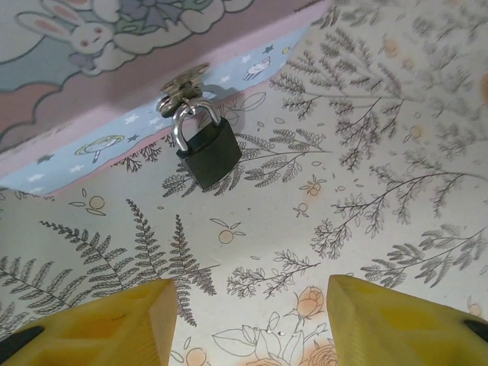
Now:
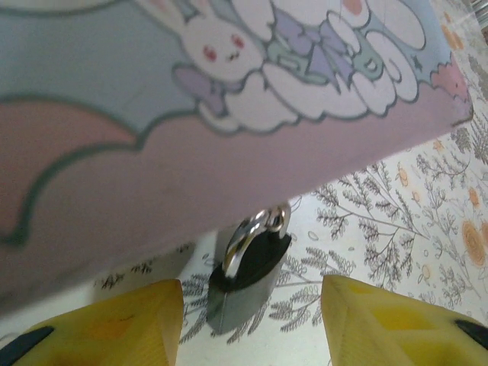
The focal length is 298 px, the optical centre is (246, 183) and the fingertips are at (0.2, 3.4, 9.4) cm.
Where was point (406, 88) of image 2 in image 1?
[237, 1]
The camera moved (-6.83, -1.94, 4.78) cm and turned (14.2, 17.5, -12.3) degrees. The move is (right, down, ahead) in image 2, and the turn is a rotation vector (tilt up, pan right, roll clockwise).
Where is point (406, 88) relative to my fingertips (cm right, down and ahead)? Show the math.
Match in image 1: (237, 1)
Lens distortion: small
With the camera's turn undone = (237, 1) rotated by (-14.2, -17.5, 12.3) degrees = (178, 79)
Parallax in x = 178 − 406 = -228 px
Pixels from centre = 178 − 246 = -68 px
Depth = (focal length × move right − pixels from centre × move ahead) ÷ parallax = (298 × (-6.83) − (-68) × 4.78) ÷ (-228) = (-2035.34 − (-325.04)) ÷ (-228) = -1710.3 ÷ (-228) = 7.5 cm
Right of the camera = (x − centre x) × depth ÷ focal length = (406 − 246) × 7.5 ÷ 298 = 4.0 cm
Down from the camera = (y − centre y) × depth ÷ focal length = (88 − 183) × 7.5 ÷ 298 = -2.4 cm
Offset = (right, down, depth) − fingertips = (4.0, -2.4, 7.5) − (0.2, 3.4, 9.4) = (3.8, -5.8, -1.9) cm
Would the fingertips close on that exact spot? no
